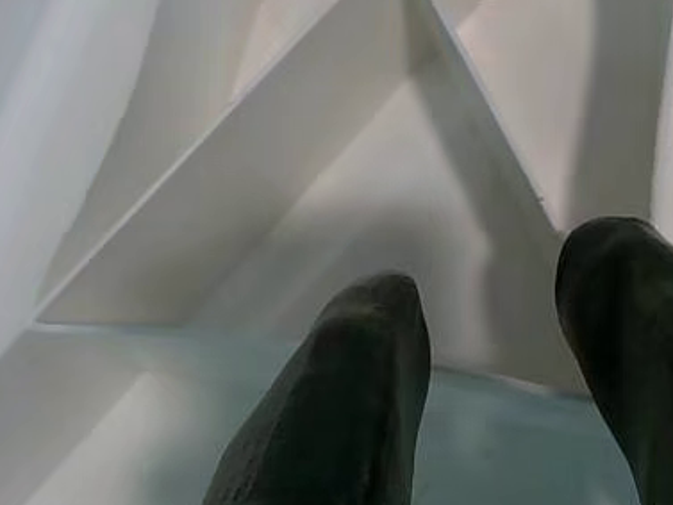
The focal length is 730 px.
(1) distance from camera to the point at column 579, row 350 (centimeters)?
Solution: 9.0 cm
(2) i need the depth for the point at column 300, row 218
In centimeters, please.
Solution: 15.7 cm
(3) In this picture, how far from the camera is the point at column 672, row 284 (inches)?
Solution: 2.9 in
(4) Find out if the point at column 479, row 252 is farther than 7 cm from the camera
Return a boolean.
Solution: true
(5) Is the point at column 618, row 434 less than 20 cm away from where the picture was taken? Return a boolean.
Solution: true
